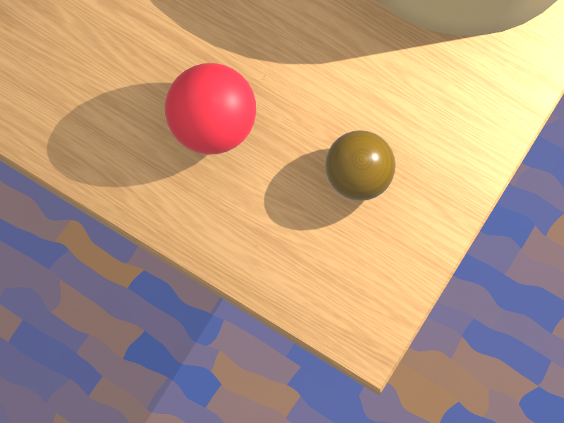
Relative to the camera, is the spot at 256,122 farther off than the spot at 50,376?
No.

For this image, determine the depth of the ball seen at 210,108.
Around 1.37 m.

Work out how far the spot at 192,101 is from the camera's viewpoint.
Around 1.38 m.

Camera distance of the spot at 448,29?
Around 1.44 m.

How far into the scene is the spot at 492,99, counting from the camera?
Around 1.45 m.

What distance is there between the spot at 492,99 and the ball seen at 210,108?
Around 0.22 m.

